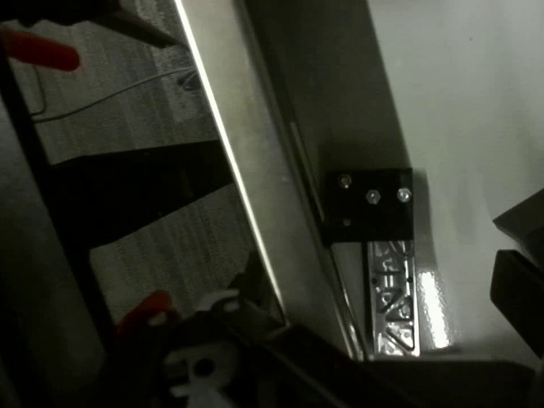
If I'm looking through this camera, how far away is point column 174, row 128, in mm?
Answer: 1043 mm
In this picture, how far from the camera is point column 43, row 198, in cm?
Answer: 20.7 cm
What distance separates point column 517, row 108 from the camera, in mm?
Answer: 164 mm
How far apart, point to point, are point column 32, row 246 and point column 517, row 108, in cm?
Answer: 23.0 cm
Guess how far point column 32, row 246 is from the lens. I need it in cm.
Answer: 21.2 cm
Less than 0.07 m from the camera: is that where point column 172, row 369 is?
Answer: No
